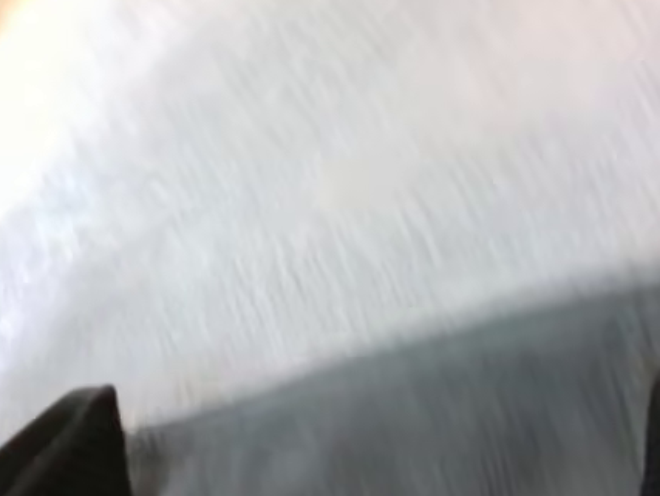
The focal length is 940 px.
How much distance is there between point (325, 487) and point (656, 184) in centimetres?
11.9

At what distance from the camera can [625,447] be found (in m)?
0.189

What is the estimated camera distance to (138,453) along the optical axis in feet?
1.088

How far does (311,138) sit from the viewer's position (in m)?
0.294

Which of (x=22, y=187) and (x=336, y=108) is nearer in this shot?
(x=336, y=108)

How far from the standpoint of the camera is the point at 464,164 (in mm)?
240

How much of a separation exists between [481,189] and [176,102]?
0.563 feet

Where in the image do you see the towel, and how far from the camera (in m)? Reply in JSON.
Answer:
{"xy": [444, 450], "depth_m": 0.225}

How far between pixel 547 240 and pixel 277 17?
0.150 m

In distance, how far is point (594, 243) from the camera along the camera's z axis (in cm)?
20.5

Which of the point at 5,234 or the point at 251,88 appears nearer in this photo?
the point at 251,88

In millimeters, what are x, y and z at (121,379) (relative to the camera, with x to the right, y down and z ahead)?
(-78, 49, 354)

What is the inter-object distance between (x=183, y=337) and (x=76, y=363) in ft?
0.262

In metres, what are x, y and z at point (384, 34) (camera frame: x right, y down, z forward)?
(0.016, -0.062, 0.276)

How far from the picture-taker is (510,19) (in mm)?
237

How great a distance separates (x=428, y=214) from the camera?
246mm

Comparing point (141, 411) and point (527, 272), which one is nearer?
point (527, 272)

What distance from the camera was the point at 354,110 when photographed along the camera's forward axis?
0.917ft
